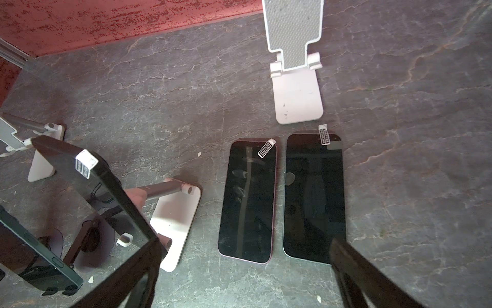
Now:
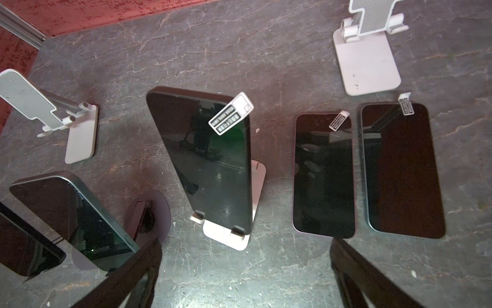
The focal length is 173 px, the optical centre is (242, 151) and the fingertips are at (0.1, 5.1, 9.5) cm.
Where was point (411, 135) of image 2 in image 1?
[326, 164]
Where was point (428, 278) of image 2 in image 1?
[330, 304]
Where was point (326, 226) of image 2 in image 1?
[245, 250]
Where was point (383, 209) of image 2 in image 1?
[297, 235]
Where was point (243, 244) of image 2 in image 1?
[172, 265]
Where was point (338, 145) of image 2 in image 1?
[263, 171]
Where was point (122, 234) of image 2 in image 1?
[49, 256]
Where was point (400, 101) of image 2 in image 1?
[319, 131]
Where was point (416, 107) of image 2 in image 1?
[332, 138]
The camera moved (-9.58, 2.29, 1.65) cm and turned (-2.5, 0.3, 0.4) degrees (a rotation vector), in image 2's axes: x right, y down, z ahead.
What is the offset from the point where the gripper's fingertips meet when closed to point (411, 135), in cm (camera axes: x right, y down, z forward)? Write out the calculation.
Match in image 1: (326, 164)
Lens distortion: small
With the camera's turn undone = (326, 164) rotated by (2.5, -0.3, -0.4) degrees = (325, 156)
Disparity in x = 325 - 411 = -86 px
Pixels from centre = 325 - 242 = 83 px
Depth = (focal length × move right - pixels from centre × move ahead) / disparity = (173 × (-9.58) - 83 × 1.65) / (-86) = (-1657.34 - 136.95) / (-86) = -1794.29 / (-86) = 20.9 cm
Right of the camera ≈ 20.4 cm
Down from the camera ≈ -1.7 cm
From the fingertips = (right, down, depth) - fingertips = (20.4, -1.7, 20.9) - (0.1, 5.1, 9.5) = (20.3, -6.8, 11.4) cm
Would closing now pinch that exact spot? no
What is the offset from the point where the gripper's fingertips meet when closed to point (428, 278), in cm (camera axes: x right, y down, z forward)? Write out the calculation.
Match in image 1: (330, 304)
Lens distortion: small
With the camera's turn undone = (330, 304) rotated by (2.5, -0.3, -0.4) degrees = (327, 290)
Disparity in x = 327 - 428 = -101 px
Pixels from centre = 327 - 242 = 85 px
Depth = (focal length × move right - pixels from centre × move ahead) / disparity = (173 × (-9.58) - 85 × 1.65) / (-101) = (-1657.34 - 140.25) / (-101) = -1797.59 / (-101) = 17.8 cm
Right of the camera ≈ 19.1 cm
Down from the camera ≈ 12.3 cm
From the fingertips = (right, down, depth) - fingertips = (19.1, 12.3, 17.8) - (0.1, 5.1, 9.5) = (19.0, 7.2, 8.3) cm
Would closing now pinch that exact spot? no
